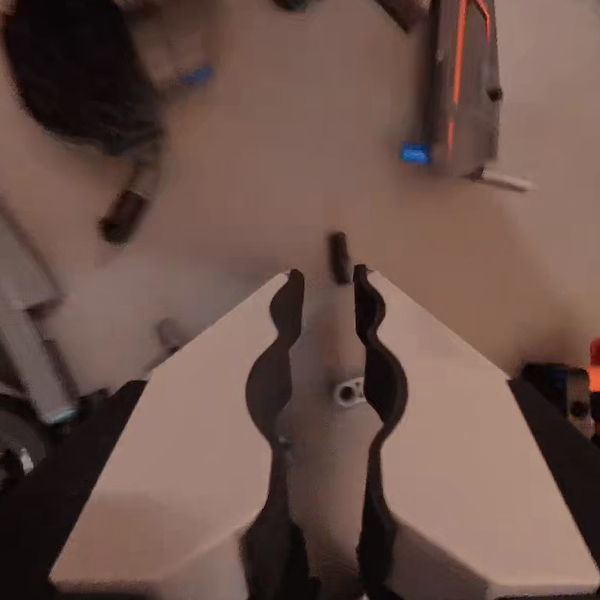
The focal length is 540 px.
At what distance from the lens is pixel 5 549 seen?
2.63 inches

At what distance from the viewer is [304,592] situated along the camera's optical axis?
167mm

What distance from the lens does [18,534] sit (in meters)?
0.068

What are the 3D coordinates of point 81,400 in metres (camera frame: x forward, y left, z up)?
(0.158, 0.062, -0.030)

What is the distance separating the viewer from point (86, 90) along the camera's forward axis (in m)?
0.147

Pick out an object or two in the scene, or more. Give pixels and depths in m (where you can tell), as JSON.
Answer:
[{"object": "worktop", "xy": [296, 129], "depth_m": 0.170}, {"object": "small grey connector", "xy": [349, 390]}]

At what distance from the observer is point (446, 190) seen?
0.176 metres

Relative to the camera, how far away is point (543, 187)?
0.180m

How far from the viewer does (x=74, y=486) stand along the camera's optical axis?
0.075 metres

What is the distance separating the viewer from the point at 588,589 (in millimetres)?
59
